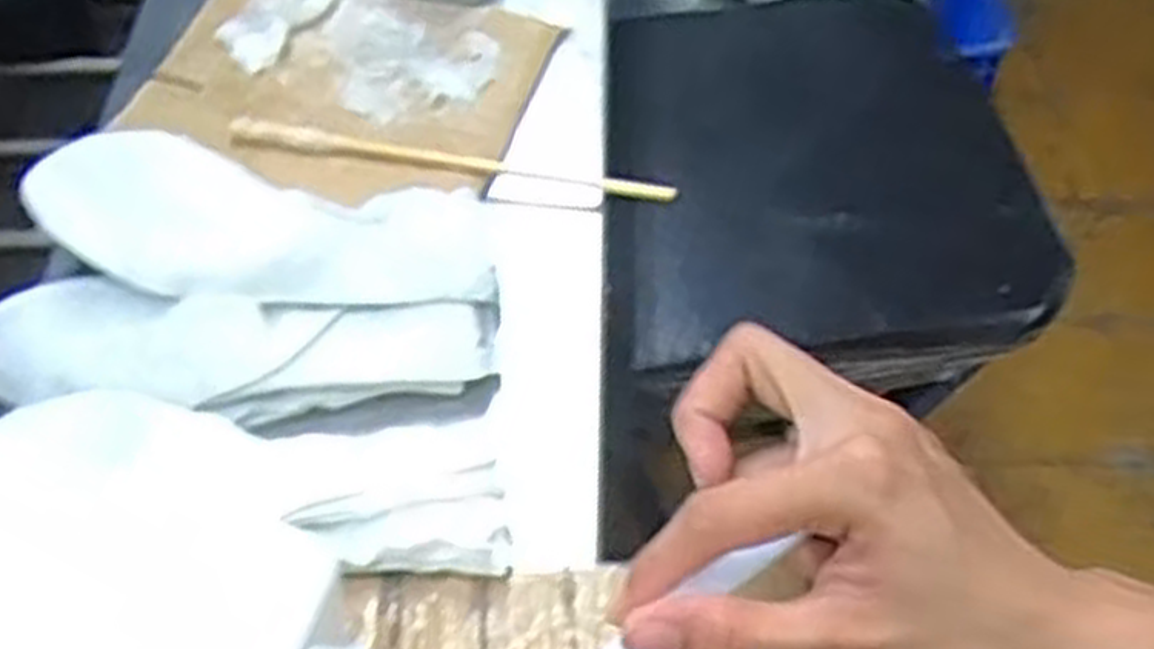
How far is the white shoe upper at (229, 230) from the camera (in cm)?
46.4
